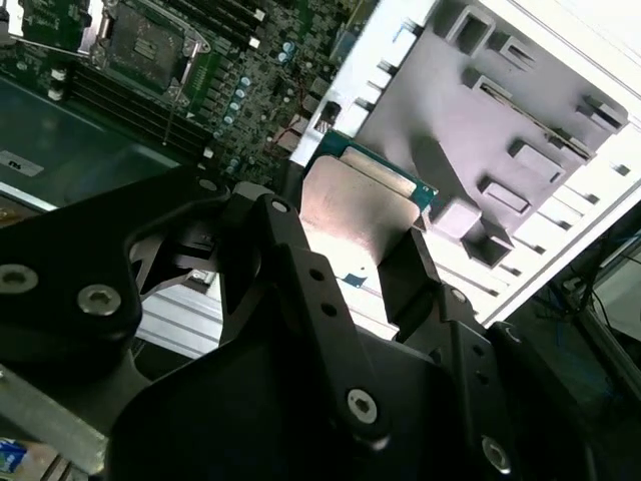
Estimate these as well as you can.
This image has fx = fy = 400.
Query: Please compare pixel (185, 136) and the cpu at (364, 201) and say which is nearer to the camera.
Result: The cpu at (364, 201).
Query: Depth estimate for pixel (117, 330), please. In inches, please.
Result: 2.4 inches.
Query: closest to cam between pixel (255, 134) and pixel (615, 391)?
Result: Pixel (255, 134).
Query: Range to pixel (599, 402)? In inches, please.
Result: 74.4 inches.
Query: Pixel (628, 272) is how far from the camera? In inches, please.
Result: 52.1 inches.
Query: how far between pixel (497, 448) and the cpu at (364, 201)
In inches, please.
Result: 3.5 inches.
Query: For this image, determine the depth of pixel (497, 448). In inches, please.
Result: 2.7 inches.
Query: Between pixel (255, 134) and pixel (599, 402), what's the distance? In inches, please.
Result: 88.4 inches.
